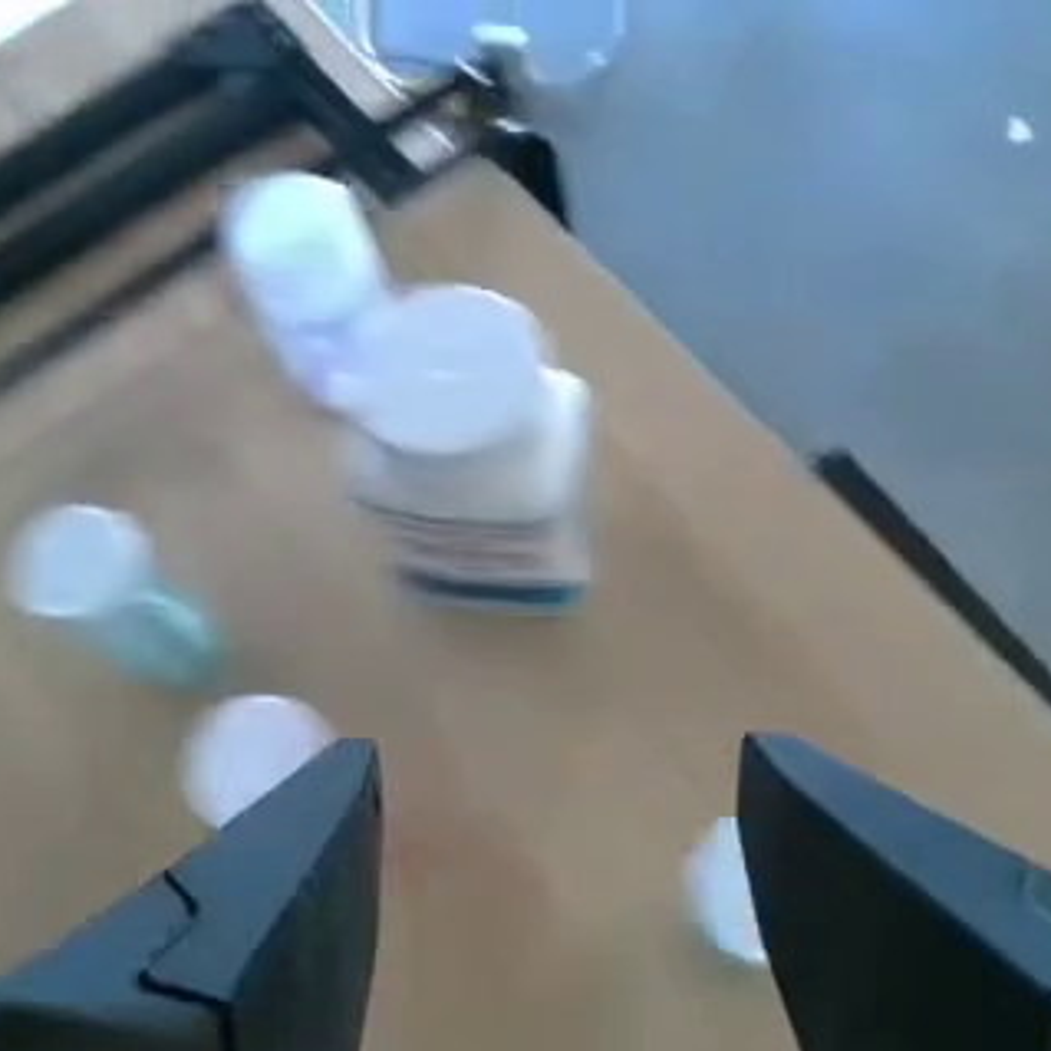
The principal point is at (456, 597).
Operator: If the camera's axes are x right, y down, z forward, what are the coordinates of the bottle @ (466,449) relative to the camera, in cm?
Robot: (-0.2, -2.7, 19.9)
